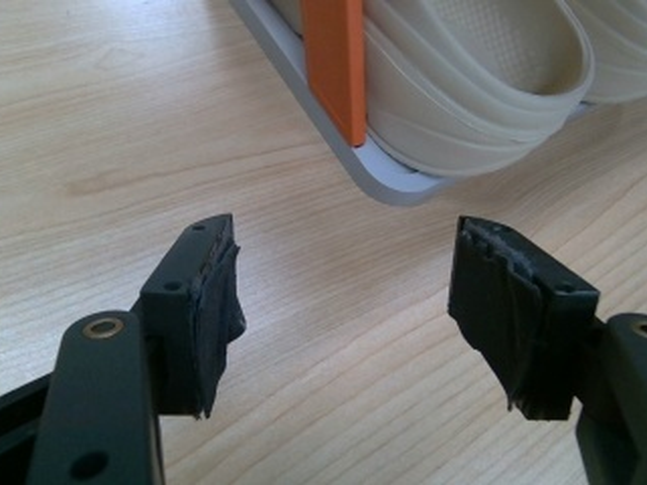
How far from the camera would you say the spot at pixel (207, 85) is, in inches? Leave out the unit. 7.8
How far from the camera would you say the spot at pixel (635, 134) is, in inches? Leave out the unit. 10.7
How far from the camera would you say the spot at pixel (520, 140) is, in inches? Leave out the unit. 6.8
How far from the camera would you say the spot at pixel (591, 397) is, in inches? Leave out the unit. 2.8
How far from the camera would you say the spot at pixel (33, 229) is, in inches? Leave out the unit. 5.9
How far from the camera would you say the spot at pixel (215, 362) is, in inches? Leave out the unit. 3.3
